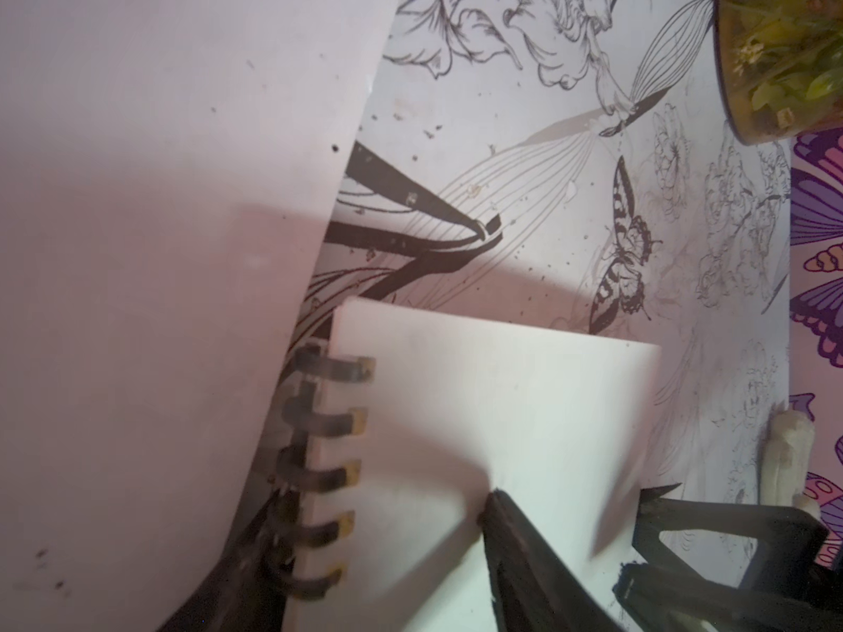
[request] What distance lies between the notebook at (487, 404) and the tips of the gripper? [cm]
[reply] Roughly 3.6 cm.
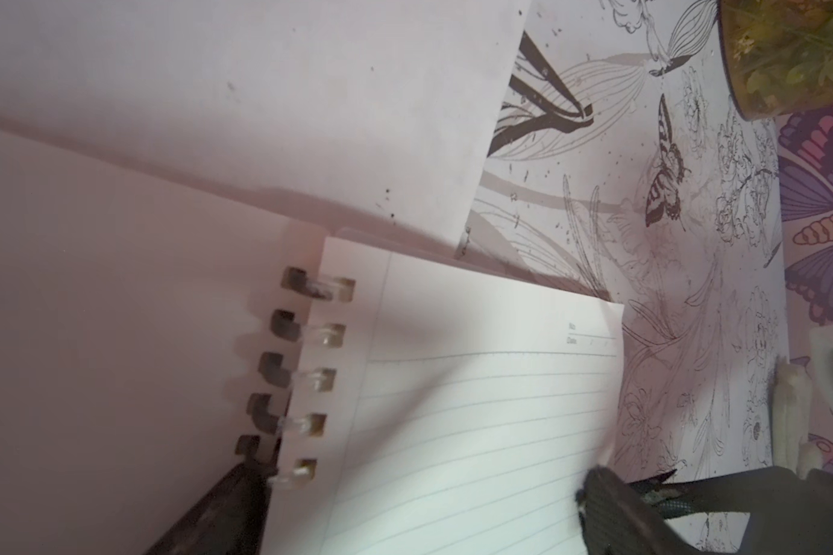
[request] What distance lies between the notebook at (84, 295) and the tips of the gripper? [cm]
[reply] Roughly 7.9 cm.
